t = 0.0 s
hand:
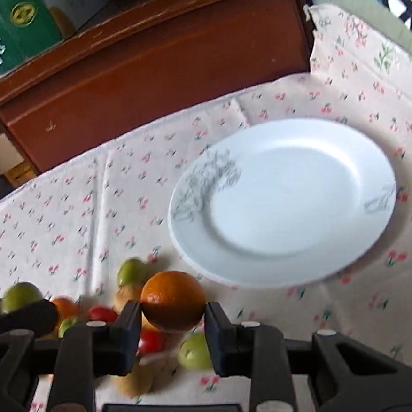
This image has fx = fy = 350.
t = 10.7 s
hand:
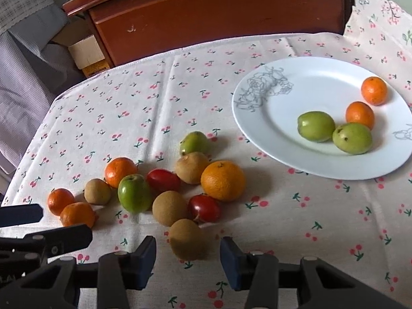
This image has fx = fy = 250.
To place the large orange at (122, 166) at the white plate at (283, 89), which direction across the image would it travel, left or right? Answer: right
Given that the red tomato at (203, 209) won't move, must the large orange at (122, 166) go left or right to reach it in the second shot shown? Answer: right
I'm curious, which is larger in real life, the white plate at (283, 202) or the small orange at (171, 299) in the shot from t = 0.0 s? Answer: the white plate
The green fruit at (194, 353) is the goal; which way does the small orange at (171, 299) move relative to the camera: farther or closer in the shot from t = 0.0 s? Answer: farther
